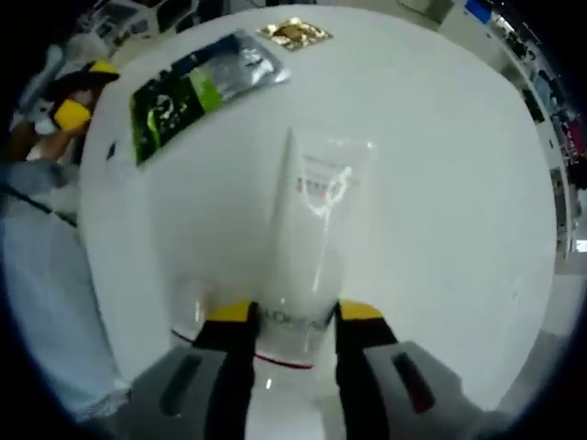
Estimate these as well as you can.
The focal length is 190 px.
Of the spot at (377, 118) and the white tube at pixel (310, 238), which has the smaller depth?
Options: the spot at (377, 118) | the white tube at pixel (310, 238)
the white tube at pixel (310, 238)
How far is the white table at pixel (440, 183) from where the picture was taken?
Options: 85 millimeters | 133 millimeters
133 millimeters
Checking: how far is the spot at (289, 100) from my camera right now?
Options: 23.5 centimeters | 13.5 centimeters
13.5 centimeters
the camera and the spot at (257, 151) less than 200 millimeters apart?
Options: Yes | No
Yes
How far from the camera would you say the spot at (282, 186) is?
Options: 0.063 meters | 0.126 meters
0.126 meters
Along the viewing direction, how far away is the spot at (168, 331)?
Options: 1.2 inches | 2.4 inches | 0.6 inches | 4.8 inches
4.8 inches
